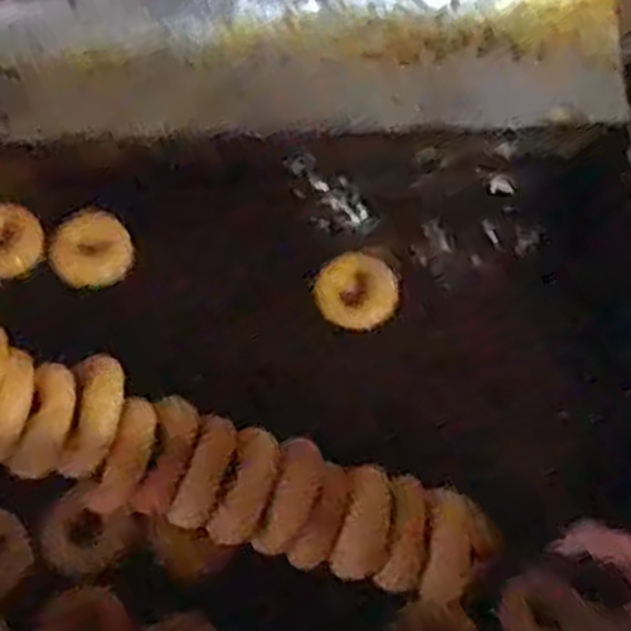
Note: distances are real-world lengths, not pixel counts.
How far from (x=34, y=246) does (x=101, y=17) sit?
0.218 metres

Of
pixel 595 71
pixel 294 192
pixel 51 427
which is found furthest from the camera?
pixel 294 192

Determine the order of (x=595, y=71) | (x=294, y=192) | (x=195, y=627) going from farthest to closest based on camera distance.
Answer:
(x=294, y=192) → (x=595, y=71) → (x=195, y=627)

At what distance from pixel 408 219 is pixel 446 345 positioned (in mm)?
126

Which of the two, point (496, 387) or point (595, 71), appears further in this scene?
point (496, 387)

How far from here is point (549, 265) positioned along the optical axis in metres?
0.872

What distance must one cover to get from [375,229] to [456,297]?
9.8cm

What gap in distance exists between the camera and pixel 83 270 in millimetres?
847

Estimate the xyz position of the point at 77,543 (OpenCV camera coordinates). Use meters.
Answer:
(-0.195, 0.187, 0.773)

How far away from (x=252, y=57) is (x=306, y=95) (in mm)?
60

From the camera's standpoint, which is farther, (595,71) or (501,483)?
(501,483)

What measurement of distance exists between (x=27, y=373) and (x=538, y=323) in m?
0.490

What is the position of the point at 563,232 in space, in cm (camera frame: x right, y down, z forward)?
(21.0, -7.1, 85.5)

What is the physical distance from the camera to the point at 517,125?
85.5 centimetres

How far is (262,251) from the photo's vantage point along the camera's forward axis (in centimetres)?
95.4

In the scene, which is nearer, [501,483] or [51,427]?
[51,427]

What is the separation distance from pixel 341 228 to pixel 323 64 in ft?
0.518

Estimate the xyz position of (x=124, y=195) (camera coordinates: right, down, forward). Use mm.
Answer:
(-188, -117, 929)

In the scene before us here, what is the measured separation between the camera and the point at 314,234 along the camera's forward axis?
93.5 centimetres

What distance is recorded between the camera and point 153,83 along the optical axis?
2.792ft

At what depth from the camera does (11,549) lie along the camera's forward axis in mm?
769

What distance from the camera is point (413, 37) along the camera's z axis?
0.830 metres

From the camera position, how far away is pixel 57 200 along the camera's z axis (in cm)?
91.5
